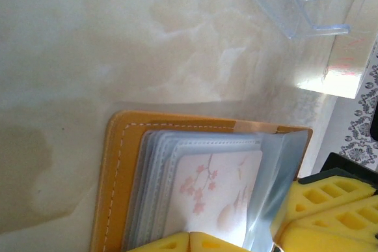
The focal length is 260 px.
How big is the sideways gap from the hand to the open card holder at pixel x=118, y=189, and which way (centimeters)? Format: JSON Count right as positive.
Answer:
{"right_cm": -1.9}
